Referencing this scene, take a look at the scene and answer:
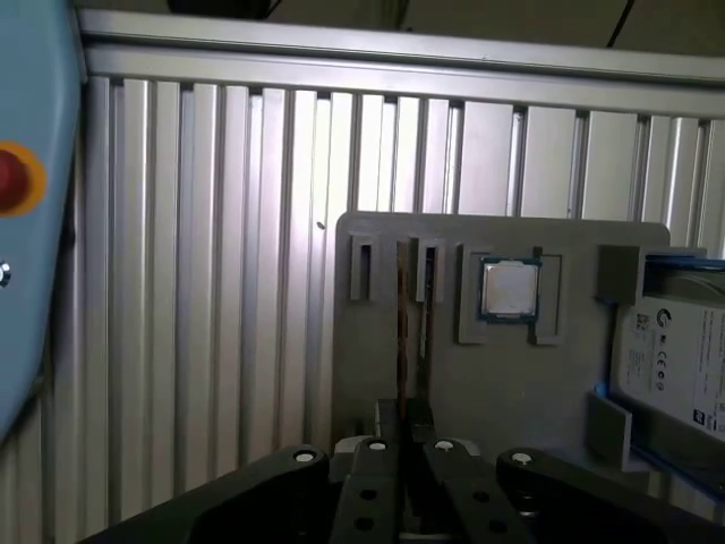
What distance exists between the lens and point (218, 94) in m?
0.260

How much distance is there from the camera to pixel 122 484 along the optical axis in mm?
274

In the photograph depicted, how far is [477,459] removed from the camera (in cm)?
11.0

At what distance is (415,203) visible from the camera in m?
0.269

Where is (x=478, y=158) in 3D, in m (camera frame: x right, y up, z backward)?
(0.069, 0.071, -0.269)

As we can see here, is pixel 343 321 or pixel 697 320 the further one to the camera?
pixel 343 321

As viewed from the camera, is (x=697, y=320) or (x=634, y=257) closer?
(x=697, y=320)

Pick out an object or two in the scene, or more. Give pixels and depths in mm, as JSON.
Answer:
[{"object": "round red button", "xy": [8, 179], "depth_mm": 210}, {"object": "ribbed aluminium table", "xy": [204, 283], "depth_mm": 267}, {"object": "square silver processor chip", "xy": [509, 288], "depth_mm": 258}, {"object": "flat grey plastic tray", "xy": [520, 414], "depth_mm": 277}]

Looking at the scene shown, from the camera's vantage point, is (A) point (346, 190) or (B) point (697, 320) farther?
(A) point (346, 190)

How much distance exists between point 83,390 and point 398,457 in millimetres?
240

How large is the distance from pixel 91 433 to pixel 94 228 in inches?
4.91

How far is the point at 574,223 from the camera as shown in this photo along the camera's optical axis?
26.9 centimetres

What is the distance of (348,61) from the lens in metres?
0.265

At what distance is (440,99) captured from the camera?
26.6 cm

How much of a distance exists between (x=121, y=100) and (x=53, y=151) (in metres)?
0.054

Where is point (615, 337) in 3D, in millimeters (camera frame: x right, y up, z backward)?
(152, -36, -267)

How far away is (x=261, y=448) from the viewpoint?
276 millimetres

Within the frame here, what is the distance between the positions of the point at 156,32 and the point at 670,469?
1.195ft
